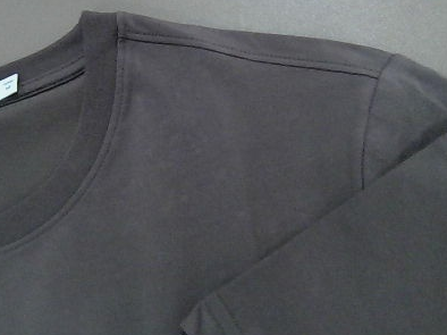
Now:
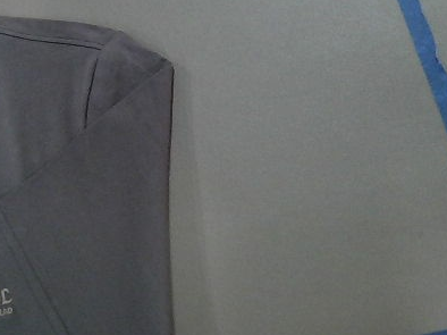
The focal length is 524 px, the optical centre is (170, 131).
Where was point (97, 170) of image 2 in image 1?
[383, 250]
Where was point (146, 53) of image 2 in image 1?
[445, 86]
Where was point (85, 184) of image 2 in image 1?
[365, 270]
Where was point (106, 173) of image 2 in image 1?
[399, 254]
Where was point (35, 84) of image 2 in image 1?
[266, 122]
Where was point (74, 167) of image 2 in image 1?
[343, 244]
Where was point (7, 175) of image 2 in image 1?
[227, 251]
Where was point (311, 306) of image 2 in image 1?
out of view
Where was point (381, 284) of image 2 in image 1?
out of view
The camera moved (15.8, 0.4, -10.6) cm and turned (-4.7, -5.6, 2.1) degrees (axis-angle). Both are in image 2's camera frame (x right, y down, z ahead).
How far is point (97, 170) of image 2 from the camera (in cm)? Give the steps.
In image 1: (383, 250)
Lens distortion: small
Corrected for the turn = (383, 250) rotated by (4.7, 5.6, -2.1) degrees = (445, 201)
Disparity in x = 445 - 97 = 348 px
Pixels from centre = 445 - 170 = 275 px
Depth = (focal length · move right - pixels from centre · move ahead) / disparity = (524 · 15.8 - 275 · (-10.6)) / 348 = (8279.2 - (-2915)) / 348 = 11194.2 / 348 = 32.2 cm
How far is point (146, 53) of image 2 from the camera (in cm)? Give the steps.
In image 1: (445, 86)
Lens distortion: small
Corrected for the turn = (445, 86) rotated by (4.7, 5.6, -2.1) degrees = (515, 26)
Disparity in x = 515 - 146 = 369 px
Pixels from centre = 515 - 170 = 345 px
Depth = (focal length · move right - pixels from centre · move ahead) / disparity = (524 · 15.8 - 345 · (-10.6)) / 369 = (8279.2 - (-3657)) / 369 = 11936.2 / 369 = 32.3 cm
